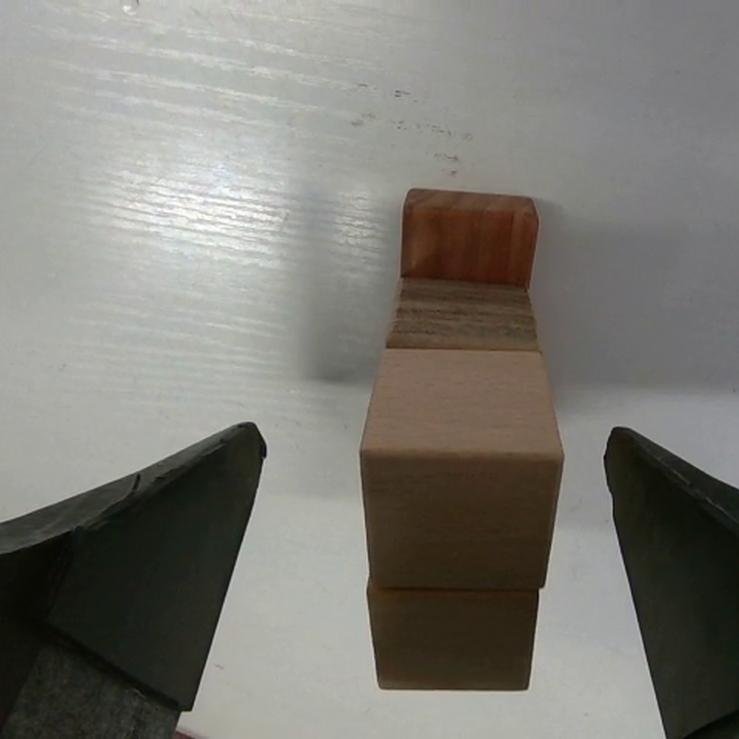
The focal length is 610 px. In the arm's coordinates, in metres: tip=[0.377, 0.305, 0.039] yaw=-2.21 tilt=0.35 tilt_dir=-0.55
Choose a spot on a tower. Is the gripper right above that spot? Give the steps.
Tower: at (459, 464)
Going straight down, the gripper lands at: (431, 441)
Error right in the image ≈ 0.009 m
Error up in the image ≈ 0.035 m (measured in the arm's xy plane; from this camera angle, the point appears below the landing spot)
Image right, in the arm's axes = (cos(yaw), sin(yaw)) = (cos(-2.21), sin(-2.21)) = (-0.597, -0.803)
Image up, in the arm's axes = (-sin(yaw), cos(yaw)) = (0.803, -0.597)
Move = error right * image right + error up * image up = 0.009 * (-0.597, -0.803) + 0.035 * (0.803, -0.597) = (0.023, -0.028) m
Target = tip + move = (0.377, 0.305) + (0.023, -0.028) = (0.400, 0.277) m
Length of the move = sqrt(0.023^2 + (-0.028)^2) = 0.036 m
Lined up (within 0.02 m)? 0.036 >= 0.02, so no
